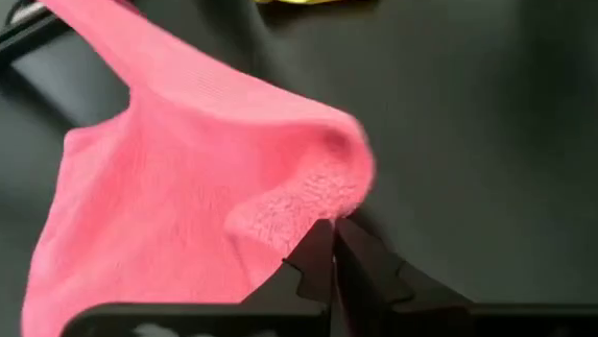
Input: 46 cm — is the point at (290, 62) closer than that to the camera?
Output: yes
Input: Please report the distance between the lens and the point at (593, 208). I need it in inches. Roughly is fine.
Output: Approximately 6 in.
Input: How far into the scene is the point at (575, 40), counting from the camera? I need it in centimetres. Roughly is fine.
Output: It's 21 cm away.
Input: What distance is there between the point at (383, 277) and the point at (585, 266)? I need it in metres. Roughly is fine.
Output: Approximately 0.14 m.
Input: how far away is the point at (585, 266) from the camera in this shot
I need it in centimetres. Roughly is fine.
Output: 15 cm.
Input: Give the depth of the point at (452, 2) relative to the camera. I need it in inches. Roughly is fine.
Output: Maybe 10 in.
